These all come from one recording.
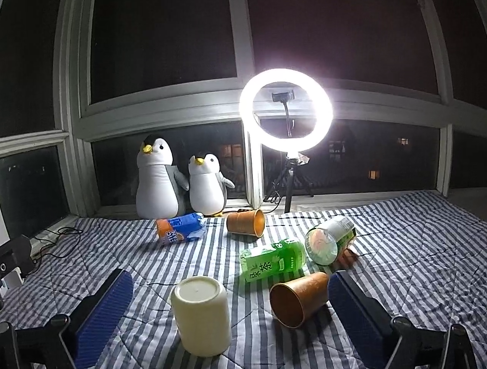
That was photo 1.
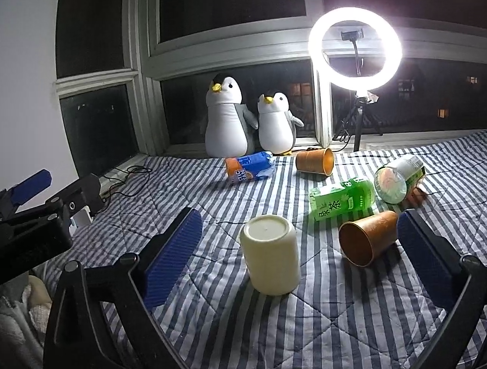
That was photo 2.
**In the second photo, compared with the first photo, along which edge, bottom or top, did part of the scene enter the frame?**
bottom

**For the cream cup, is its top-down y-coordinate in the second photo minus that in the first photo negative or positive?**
negative

